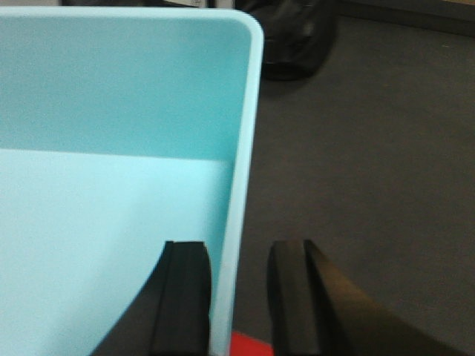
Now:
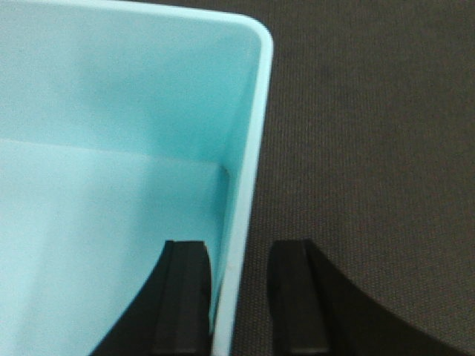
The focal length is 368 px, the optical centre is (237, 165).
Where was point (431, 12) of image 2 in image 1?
[366, 210]
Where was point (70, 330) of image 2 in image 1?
out of view
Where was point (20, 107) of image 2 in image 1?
hidden
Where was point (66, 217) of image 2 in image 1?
hidden
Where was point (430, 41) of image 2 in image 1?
[365, 226]
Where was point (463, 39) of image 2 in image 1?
[383, 225]
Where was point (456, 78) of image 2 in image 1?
[379, 247]
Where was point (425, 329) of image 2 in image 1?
out of view
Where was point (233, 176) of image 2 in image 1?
hidden
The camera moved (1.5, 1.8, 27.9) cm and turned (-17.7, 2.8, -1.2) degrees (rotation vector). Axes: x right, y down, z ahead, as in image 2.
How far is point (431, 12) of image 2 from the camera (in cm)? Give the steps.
Match in image 1: (366, 210)
Lens distortion: small
Corrected for the turn = (366, 210) rotated by (17.7, -2.8, 1.2) degrees = (347, 98)
Shift in y = 98 - 12 = 86 px
Pixels from centre = 98 - 165 = -67 px
Depth = (focal length × move down - pixels from centre × move ahead) / shift = (368 × 1.8 - (-67) × 27.9) / 86 = (662.4 - (-1869.3)) / 86 = 2531.7 / 86 = 29.4 cm
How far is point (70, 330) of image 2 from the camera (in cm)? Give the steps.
Match in image 1: out of view, so can't triangulate
Depth by eye ≈ 19.2 cm
